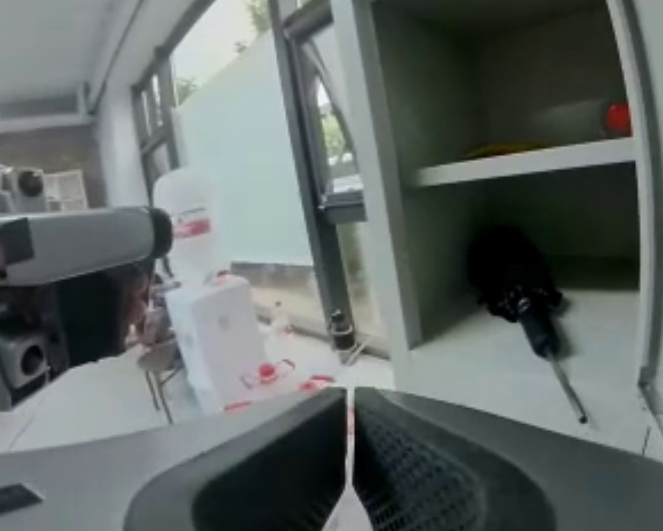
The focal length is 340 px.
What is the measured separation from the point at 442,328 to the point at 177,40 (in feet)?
9.900

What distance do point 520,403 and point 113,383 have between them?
3066 millimetres

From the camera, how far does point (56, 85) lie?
124.18 inches

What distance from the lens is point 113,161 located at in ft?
10.914

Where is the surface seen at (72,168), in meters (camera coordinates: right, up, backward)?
(-3.134, 1.056, -3.560)

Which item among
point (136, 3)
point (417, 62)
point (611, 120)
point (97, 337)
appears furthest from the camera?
point (136, 3)

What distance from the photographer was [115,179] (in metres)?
3.391

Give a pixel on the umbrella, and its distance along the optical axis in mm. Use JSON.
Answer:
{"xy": [517, 278], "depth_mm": 429}

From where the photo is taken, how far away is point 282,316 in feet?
6.323

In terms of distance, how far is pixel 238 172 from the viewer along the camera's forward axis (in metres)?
2.094

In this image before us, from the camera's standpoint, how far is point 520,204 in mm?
639

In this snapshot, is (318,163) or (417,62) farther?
(318,163)

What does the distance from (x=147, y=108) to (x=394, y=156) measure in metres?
3.781

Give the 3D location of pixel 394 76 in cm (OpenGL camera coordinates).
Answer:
(7.4, 22.8, -37.4)

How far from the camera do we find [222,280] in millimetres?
1445

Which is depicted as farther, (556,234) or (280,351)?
(280,351)

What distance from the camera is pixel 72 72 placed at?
9.793ft

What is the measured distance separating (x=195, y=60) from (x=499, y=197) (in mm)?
2501
